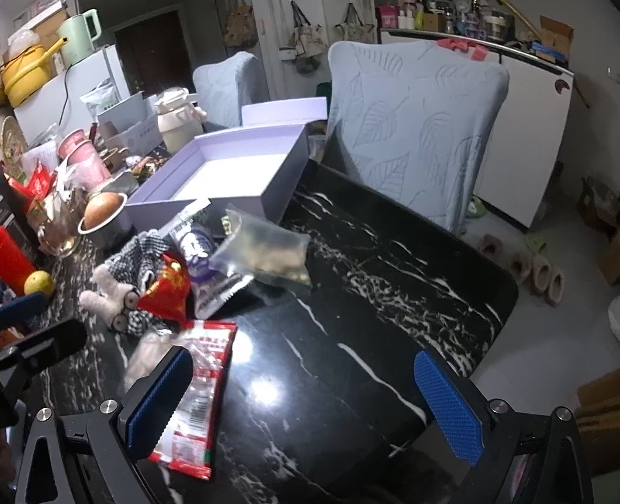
Distance from camera: which is greater, point x=516, y=222 or point x=495, y=287?
Answer: point x=516, y=222
Now determine: point x=141, y=132 or point x=242, y=172, which is farther from the camera?
Answer: point x=141, y=132
Estimate the true distance between point x=367, y=68 and point x=284, y=490. Roughly is fine. Say it as you would aloud.
Answer: seventy-three centimetres
Work out how far point x=284, y=490 is from the camera's viewpoint. Roughly is fine. Say it as you would aloud.
Answer: thirteen centimetres
Find the depth of point x=367, y=68. Roughly is fine. Say it as you would aloud.
Answer: fifty-two centimetres
please estimate depth for point x=432, y=338
Roughly is fine. Say it as you would aloud.
Answer: twenty centimetres
How far is point x=516, y=222 from point x=495, y=287? Roughly is fine. Say it as you would aloud.
Answer: one hundred fifty-one centimetres
